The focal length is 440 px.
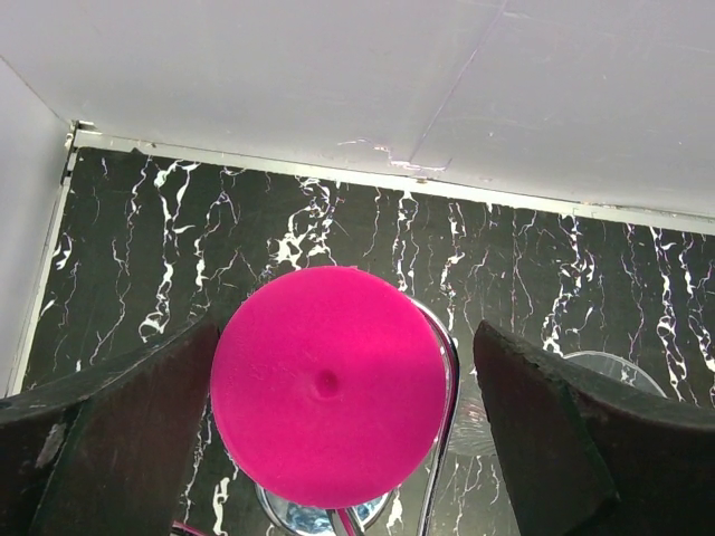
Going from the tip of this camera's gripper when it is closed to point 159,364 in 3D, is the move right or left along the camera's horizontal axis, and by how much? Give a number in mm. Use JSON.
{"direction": "left", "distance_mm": 43}

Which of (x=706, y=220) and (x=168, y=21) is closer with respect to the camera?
(x=168, y=21)

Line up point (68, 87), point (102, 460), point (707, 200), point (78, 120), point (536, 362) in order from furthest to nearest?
point (707, 200), point (78, 120), point (68, 87), point (536, 362), point (102, 460)

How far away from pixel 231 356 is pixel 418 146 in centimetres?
40.3

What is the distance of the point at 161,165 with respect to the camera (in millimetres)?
491

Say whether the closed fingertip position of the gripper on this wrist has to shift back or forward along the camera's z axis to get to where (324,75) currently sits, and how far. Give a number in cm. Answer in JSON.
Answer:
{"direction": "forward", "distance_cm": 23.9}

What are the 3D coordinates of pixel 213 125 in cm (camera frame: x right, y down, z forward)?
(-14.6, -15.7, 47.2)

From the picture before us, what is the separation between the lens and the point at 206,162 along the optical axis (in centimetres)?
50.0

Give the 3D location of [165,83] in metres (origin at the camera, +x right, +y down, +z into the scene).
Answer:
(-0.173, -0.177, 0.409)

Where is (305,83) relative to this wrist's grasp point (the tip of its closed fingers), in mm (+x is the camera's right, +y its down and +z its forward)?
(-38, -191, 250)

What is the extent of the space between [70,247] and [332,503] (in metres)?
0.447

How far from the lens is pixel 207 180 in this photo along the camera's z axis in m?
0.495

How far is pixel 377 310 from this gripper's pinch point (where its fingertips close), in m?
0.015

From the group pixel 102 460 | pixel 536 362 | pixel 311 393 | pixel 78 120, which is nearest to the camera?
pixel 102 460

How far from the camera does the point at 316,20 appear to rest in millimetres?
330

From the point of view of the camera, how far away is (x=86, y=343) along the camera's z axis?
441 mm

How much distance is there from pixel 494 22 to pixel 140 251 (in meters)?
0.398

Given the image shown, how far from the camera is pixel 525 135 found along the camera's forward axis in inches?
17.76

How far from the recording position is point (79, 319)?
445mm

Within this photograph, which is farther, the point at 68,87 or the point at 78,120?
the point at 78,120

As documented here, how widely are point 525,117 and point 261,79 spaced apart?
0.255 meters

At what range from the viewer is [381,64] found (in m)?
0.371

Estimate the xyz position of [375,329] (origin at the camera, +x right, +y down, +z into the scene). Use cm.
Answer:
(0.8, 1.9, 14.0)

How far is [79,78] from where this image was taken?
411 millimetres

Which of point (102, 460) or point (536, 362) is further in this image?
point (536, 362)

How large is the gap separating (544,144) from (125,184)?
458mm

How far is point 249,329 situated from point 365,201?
393 mm
